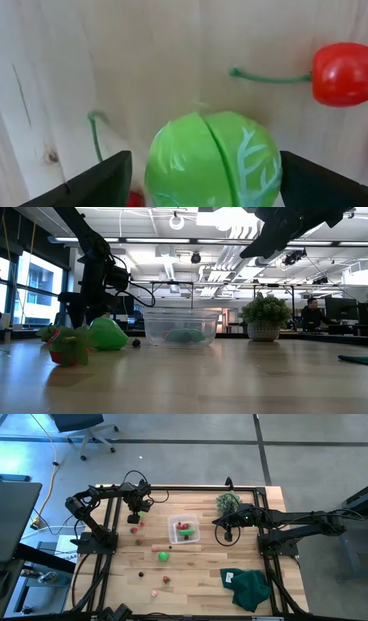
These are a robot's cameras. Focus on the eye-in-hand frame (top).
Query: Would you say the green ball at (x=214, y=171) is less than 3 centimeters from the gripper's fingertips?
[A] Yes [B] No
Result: A
